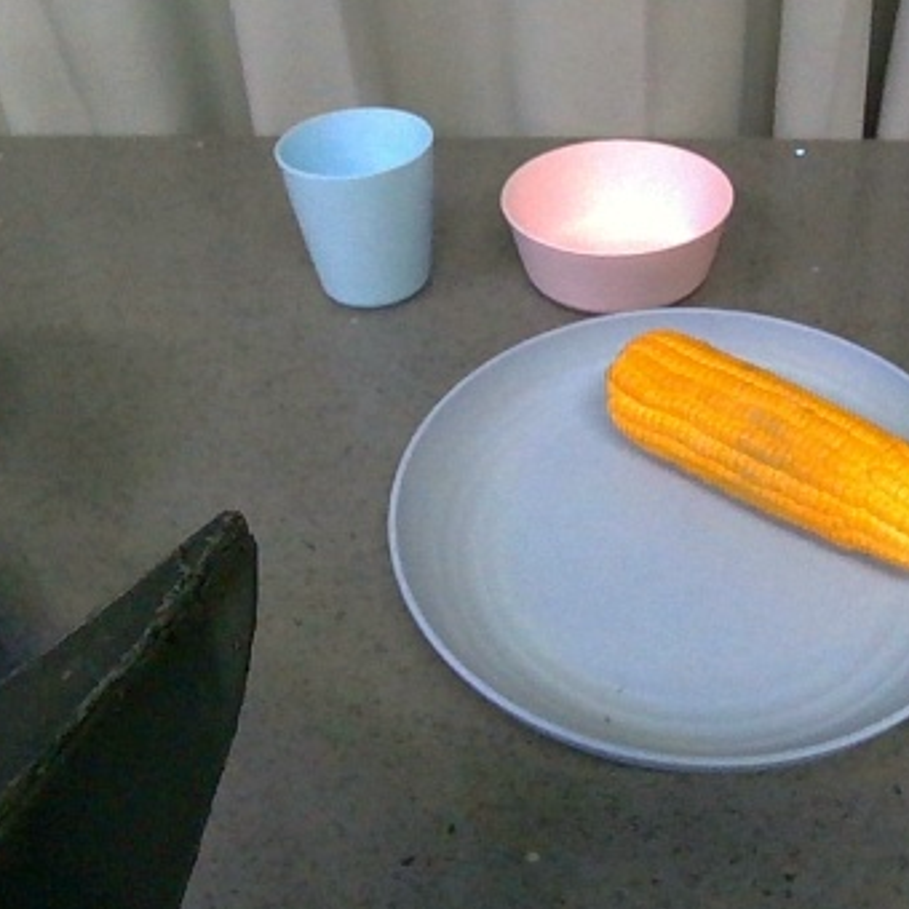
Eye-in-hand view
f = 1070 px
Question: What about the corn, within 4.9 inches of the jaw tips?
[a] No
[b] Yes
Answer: a

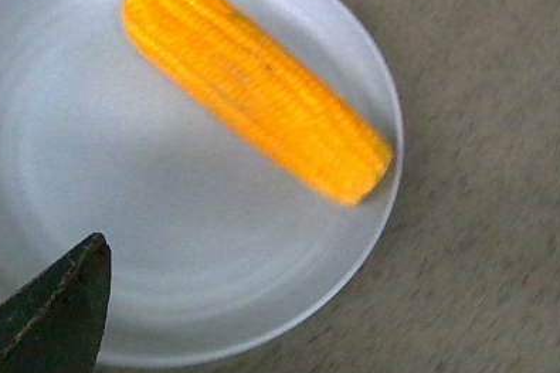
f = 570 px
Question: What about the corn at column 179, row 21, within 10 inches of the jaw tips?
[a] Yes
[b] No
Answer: a

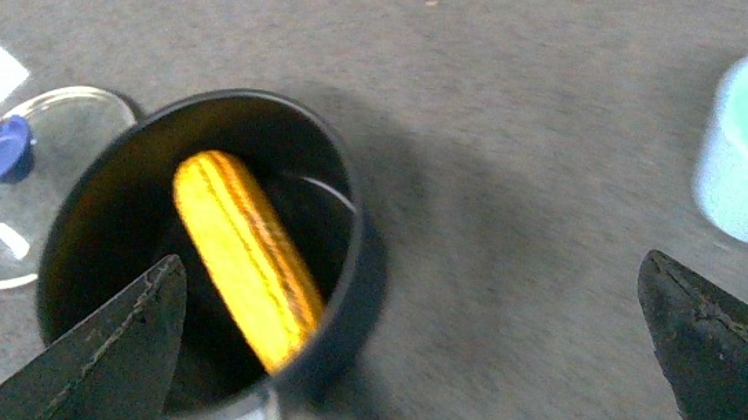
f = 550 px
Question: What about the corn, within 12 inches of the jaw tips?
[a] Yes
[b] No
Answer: a

